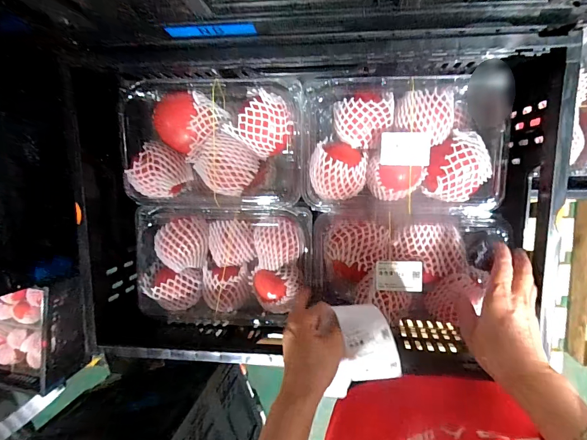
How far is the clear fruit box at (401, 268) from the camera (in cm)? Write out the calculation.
Endpoints: (314, 241), (511, 242)
Physical size: about 27.6 cm
Size in the image = sqrt((511 - 314)^2 + (242 - 241)^2) = 197 px
Focal length: about 350 px
Depth = focal length * physical size / size in the image = 350 * 27.6 / 197 = 49.0 cm
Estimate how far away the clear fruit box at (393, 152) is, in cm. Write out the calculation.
Endpoints: (302, 140), (508, 140)
Physical size: about 28.7 cm
Size in the image = 508 - 302 = 206 px
Depth = focal length * physical size / size in the image = 350 * 28.7 / 206 = 48.8 cm
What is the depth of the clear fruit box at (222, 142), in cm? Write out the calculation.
Endpoints: (121, 142), (302, 142)
Physical size: about 27.8 cm
Size in the image = 302 - 121 = 181 px
Depth = focal length * physical size / size in the image = 350 * 27.8 / 181 = 53.8 cm
